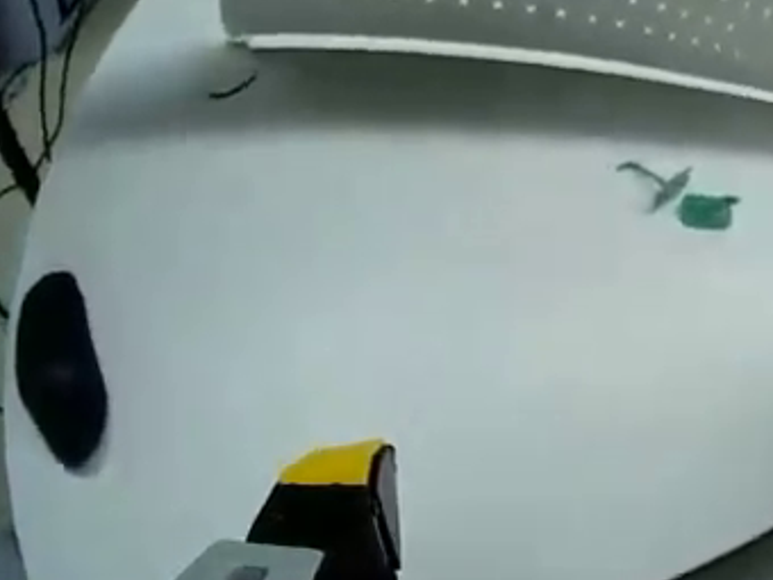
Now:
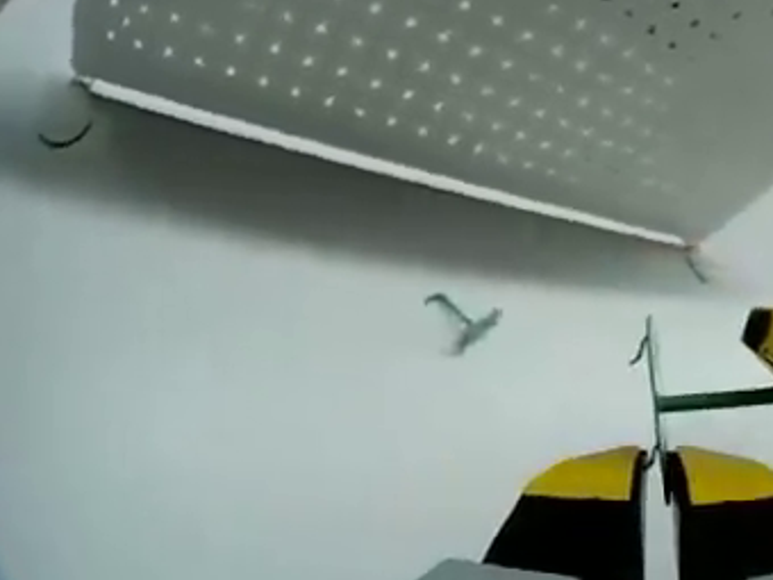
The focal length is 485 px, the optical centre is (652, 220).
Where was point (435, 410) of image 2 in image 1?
[634, 265]
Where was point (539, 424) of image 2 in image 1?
[734, 276]
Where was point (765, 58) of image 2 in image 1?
out of view
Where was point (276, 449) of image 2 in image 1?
[478, 310]
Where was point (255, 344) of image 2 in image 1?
[454, 219]
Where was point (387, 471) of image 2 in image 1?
[591, 323]
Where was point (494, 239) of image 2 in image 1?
[672, 115]
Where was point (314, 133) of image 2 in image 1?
[486, 37]
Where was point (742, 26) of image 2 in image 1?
out of view
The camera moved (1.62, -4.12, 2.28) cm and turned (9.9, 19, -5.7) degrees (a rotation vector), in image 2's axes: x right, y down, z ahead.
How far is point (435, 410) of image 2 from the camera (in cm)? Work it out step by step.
Match in image 1: (634, 265)
Lens distortion: too large to triangulate
Estimated depth ~ 25.5 cm
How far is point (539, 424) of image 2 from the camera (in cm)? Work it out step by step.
Match in image 1: (734, 276)
Lens distortion: too large to triangulate
Estimated depth ~ 30.6 cm
